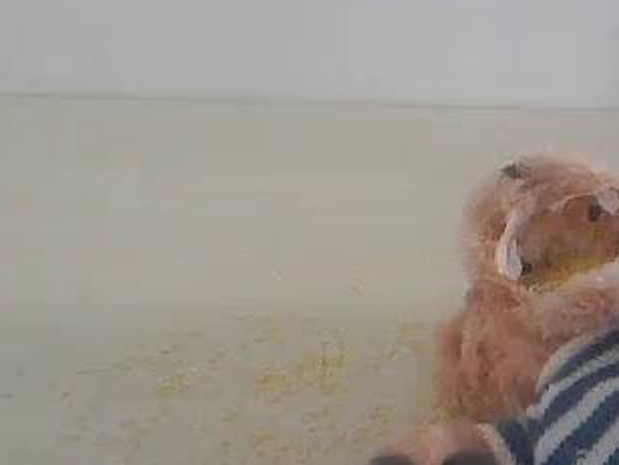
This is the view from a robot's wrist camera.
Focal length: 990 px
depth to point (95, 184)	0.58 meters.
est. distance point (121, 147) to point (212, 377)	0.24 meters.
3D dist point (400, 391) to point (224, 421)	0.07 meters.
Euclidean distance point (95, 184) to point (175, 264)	0.10 meters.
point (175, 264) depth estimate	0.50 meters.
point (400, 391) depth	0.40 meters.
